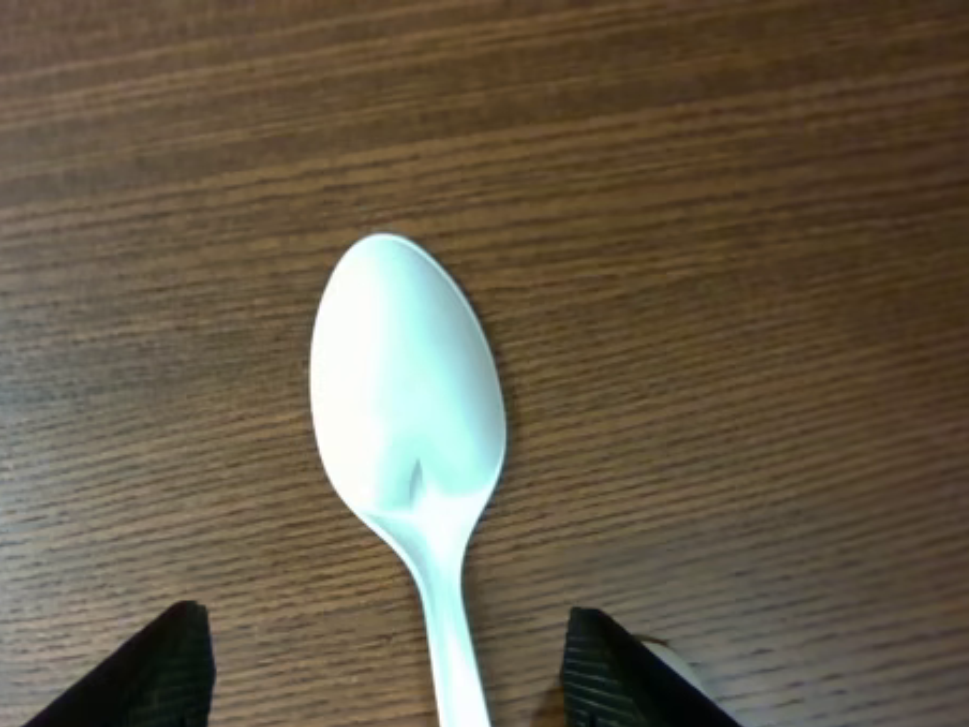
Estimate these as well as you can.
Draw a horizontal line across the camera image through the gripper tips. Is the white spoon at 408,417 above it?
yes

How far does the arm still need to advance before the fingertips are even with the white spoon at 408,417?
about 4.8 centimetres

